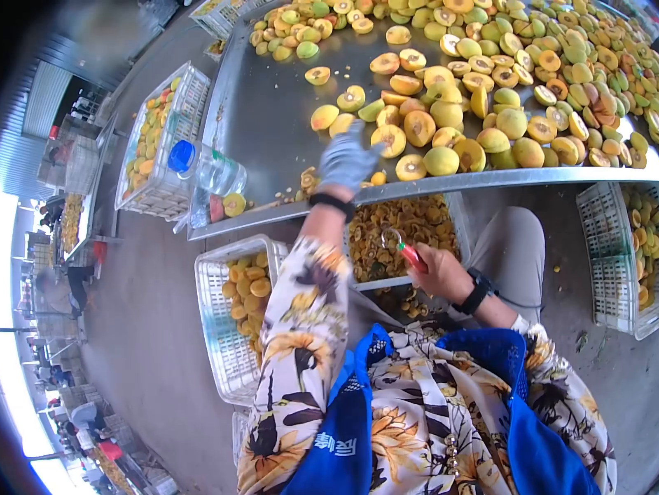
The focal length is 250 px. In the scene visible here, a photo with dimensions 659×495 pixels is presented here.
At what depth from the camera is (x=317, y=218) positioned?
32.6 centimetres

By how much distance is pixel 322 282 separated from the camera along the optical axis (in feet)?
0.989

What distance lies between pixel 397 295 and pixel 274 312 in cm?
58.9

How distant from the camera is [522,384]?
8.05 inches

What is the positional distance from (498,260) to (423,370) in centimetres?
25.0

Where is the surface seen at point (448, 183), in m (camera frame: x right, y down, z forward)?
(0.194, -0.107, 0.376)

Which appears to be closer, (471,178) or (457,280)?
(457,280)

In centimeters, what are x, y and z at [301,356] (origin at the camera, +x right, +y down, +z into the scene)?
(-3.3, 11.9, 25.9)

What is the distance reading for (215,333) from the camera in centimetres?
79.9

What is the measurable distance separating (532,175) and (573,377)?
333 mm

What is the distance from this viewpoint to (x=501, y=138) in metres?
0.340

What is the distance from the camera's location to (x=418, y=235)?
0.653m

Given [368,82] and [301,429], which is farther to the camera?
[368,82]

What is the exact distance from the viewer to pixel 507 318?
0.281 meters

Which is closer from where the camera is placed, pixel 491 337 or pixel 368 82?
pixel 491 337

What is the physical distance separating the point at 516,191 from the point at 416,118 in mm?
557

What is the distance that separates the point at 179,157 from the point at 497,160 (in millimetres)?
612

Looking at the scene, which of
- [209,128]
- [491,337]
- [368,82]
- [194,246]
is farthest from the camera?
[194,246]

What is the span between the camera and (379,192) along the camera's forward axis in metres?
0.418

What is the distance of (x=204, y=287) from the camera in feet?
2.681

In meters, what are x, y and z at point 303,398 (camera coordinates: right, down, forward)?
(-0.030, 0.151, 0.223)

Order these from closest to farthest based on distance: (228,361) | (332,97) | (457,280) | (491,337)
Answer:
(491,337) < (457,280) < (332,97) < (228,361)

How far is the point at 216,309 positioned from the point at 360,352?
2.381ft
